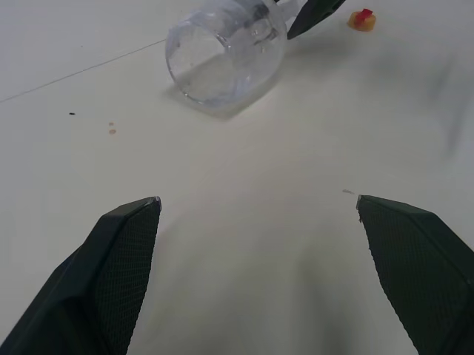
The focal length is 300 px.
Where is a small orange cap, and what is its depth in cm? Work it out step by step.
Location: (361, 19)
Edge pixels: (350, 16), (375, 23)
Apparent span = √((375 - 350)² + (23 - 16)²) = 26 px
Real span ≈ 2.7 cm
Depth = focal length × real span / apparent span = 300 × 2.7 / 26 = 31.2 cm
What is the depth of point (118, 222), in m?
0.073
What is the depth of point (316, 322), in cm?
12.0
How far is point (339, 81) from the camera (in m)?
0.247
